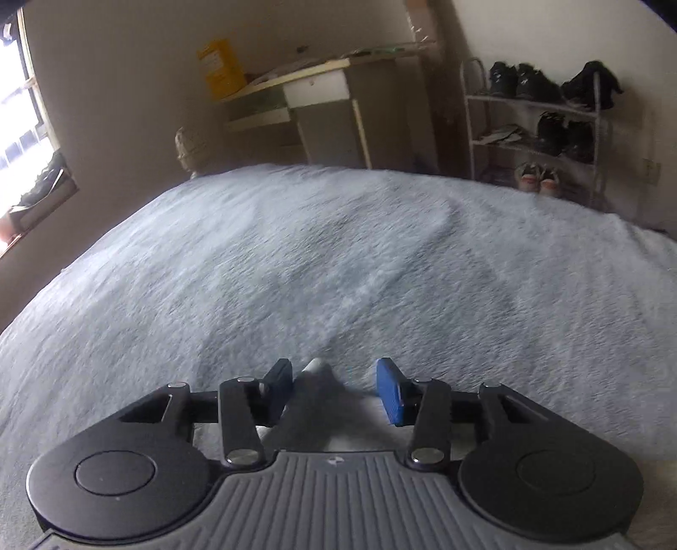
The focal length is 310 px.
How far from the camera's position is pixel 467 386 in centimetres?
14.3

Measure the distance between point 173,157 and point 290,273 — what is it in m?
1.267

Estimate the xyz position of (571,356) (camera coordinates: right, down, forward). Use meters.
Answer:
(0.130, 0.036, 0.136)

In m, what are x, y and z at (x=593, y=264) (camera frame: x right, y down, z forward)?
(0.195, -0.021, 0.180)

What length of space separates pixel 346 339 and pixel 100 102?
143.2cm

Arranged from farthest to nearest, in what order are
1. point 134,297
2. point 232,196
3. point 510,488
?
point 232,196 → point 134,297 → point 510,488

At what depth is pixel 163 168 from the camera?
1.153 metres

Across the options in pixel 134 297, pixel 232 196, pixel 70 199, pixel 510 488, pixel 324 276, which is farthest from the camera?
pixel 70 199

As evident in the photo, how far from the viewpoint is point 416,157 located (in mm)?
1159

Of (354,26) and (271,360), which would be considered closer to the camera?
(271,360)

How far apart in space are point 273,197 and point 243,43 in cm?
134.6

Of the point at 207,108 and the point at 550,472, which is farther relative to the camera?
the point at 207,108

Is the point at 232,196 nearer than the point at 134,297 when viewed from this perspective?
No

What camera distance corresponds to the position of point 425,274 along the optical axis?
219 mm

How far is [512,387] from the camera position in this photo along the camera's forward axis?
5.31 inches

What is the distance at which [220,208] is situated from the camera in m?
0.436

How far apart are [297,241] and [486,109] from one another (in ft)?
3.397

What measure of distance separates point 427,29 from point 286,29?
30.06 inches

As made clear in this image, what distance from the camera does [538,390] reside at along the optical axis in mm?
128

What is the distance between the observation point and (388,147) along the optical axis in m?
1.006

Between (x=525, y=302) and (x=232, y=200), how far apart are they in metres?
0.422

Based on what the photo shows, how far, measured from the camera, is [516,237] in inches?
8.96

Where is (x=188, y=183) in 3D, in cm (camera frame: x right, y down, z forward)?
(-33.8, -24.9, 64.3)
